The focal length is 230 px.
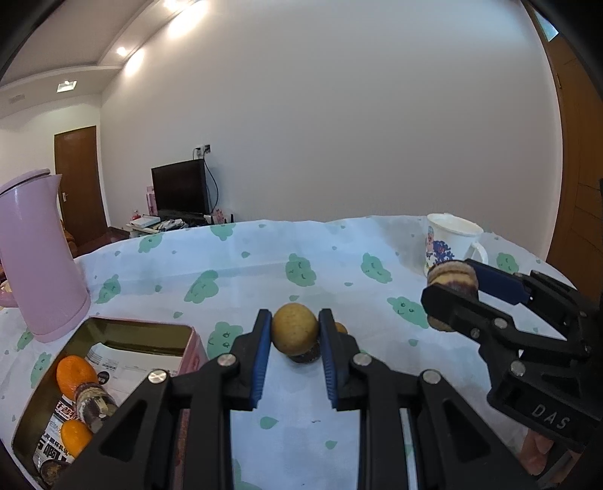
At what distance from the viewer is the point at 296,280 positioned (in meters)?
0.328

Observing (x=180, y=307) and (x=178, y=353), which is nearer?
(x=178, y=353)

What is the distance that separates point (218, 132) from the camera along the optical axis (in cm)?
147.8

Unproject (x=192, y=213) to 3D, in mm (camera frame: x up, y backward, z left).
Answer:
(363, -1719, 838)

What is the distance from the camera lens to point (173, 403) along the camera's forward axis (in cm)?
6.1

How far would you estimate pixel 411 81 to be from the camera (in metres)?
0.836

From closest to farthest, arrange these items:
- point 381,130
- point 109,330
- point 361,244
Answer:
1. point 109,330
2. point 361,244
3. point 381,130

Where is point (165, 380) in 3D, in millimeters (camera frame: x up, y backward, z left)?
(-42, -62, 45)

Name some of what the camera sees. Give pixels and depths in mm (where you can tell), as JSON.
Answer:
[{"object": "small orange-brown fruit", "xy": [341, 328]}, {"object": "round yellow-brown fruit", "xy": [295, 329], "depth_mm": 104}, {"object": "cloth-covered table", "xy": [264, 271], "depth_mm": 339}, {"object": "pink tin", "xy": [140, 325], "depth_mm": 177}, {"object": "tall pink kettle", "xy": [42, 256]}]

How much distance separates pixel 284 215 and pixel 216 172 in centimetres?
66.4

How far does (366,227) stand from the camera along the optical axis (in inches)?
15.45

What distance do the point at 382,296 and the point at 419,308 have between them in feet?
0.176

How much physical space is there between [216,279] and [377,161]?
1.121 metres

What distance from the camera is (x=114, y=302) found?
265mm

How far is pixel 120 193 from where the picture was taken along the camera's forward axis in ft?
8.255

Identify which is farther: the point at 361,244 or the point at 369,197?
the point at 369,197

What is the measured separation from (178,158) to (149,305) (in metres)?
1.967

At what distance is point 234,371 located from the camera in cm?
7.3
